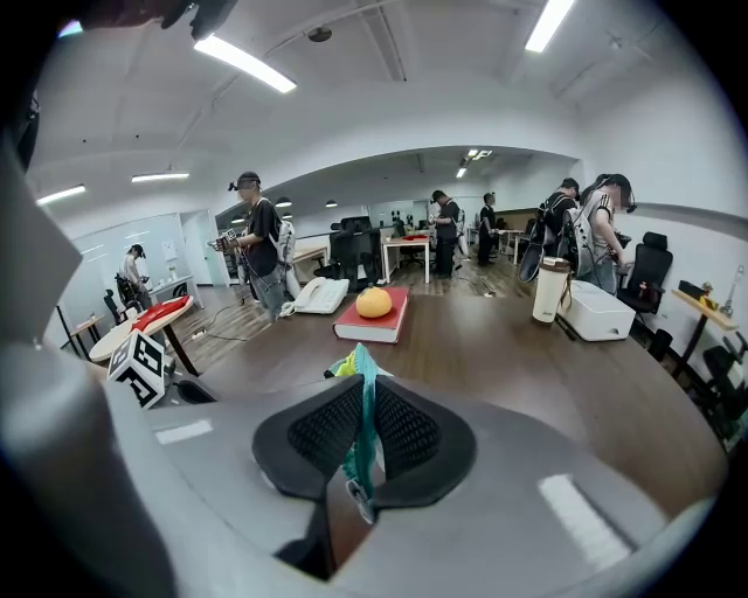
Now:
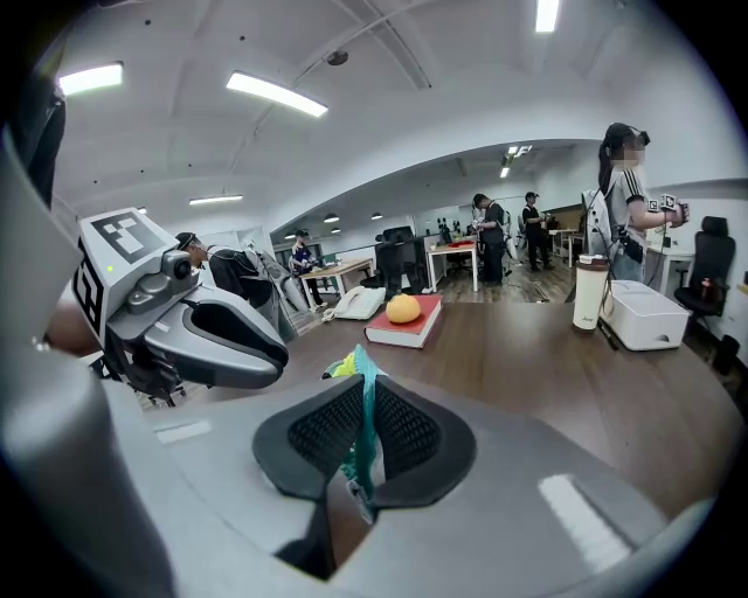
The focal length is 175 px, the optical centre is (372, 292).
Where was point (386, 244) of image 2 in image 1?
[343, 233]
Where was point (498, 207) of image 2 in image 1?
[454, 205]
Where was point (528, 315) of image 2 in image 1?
[489, 309]
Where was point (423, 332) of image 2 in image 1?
[397, 327]
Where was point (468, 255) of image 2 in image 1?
[420, 248]
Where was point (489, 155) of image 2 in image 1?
[449, 155]
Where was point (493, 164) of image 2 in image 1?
[452, 163]
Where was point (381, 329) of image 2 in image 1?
[353, 325]
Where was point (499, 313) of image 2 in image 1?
[461, 306]
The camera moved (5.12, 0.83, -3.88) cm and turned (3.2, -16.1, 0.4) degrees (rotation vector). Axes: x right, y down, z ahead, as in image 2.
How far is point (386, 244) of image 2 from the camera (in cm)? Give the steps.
In image 1: (343, 233)
Lens distortion: small
Without the rotation = (343, 233) rotated by (-3.2, 16.1, -0.4) degrees = (392, 244)
Disparity in x = 392 - 386 = 6 px, too small to triangulate
Depth by eye: about 186.4 cm
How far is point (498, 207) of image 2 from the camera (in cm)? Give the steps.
In image 1: (454, 205)
Lens distortion: too large to triangulate
Depth by eye: about 228.5 cm
